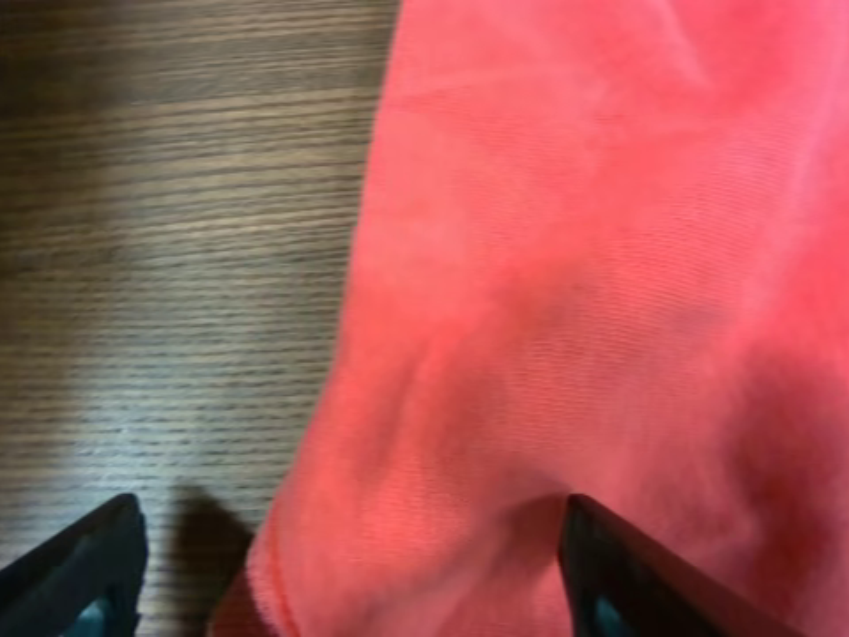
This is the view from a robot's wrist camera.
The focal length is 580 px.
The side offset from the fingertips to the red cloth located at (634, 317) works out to five centimetres right.
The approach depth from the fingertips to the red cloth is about three centimetres.
